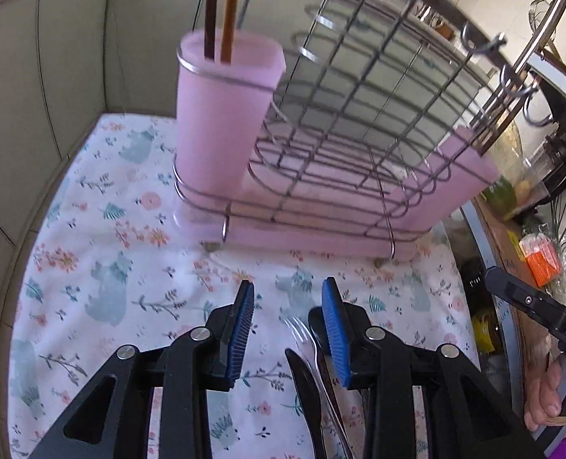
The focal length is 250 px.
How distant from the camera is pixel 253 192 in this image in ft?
0.690

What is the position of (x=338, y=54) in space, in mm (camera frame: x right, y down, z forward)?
(195, -617, 727)

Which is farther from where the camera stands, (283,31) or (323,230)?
(283,31)

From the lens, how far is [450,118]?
35.54 inches

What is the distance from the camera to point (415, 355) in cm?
6.8

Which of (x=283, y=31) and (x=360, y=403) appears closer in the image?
(x=360, y=403)

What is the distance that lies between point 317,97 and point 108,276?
0.943m

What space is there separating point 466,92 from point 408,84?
11.85 inches

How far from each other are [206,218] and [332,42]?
0.834m

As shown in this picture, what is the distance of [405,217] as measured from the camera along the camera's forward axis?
0.768 ft

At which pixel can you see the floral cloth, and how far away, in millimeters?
(93, 262), 176 millimeters

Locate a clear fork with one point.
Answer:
[308,357]

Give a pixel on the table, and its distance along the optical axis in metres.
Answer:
(156, 279), 0.193 metres

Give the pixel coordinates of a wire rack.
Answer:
[352,114]

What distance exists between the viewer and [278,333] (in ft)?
0.663

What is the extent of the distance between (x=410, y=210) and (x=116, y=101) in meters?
1.159

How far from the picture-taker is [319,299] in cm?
23.2

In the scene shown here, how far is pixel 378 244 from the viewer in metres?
0.250

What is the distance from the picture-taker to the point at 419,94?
0.825 metres

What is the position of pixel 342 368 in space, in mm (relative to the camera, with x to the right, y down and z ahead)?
(19, 45, 71)

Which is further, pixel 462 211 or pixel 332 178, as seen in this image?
pixel 462 211
